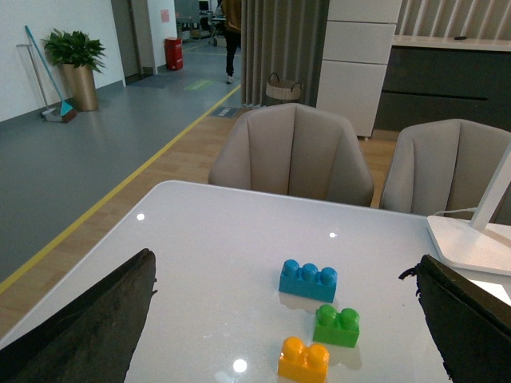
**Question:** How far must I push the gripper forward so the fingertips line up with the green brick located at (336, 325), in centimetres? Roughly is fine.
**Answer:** 22 centimetres

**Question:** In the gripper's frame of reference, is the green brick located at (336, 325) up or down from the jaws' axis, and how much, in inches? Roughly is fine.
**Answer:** 13 inches down

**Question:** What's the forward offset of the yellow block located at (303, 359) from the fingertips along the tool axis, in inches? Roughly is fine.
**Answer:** 7 inches

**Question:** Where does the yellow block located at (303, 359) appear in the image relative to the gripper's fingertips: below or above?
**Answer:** below

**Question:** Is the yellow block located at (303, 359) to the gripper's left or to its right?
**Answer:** right

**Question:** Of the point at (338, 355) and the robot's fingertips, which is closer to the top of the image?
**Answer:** the robot's fingertips

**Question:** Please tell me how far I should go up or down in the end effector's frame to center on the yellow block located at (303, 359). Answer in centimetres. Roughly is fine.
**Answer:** 32 centimetres down

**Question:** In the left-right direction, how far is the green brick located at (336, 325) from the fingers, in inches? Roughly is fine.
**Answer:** 4 inches right

